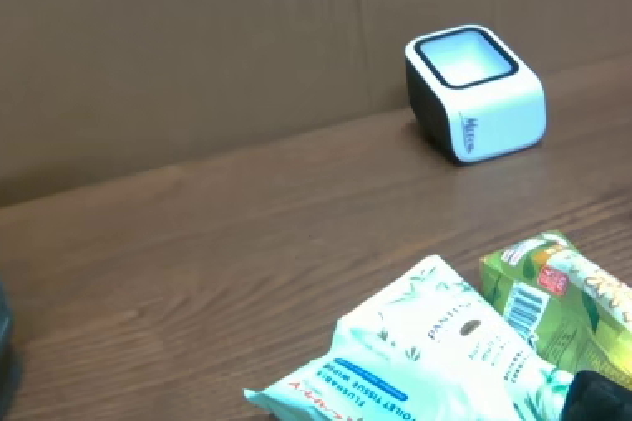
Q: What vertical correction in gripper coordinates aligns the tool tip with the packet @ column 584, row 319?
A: down: 8.7 centimeters
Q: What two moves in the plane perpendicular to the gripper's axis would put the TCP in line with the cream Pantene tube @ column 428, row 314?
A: right: 8.7 centimeters; down: 10.8 centimeters
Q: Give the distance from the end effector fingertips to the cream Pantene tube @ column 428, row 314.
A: about 21.8 centimeters
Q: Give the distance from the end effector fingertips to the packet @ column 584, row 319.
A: about 22.0 centimeters
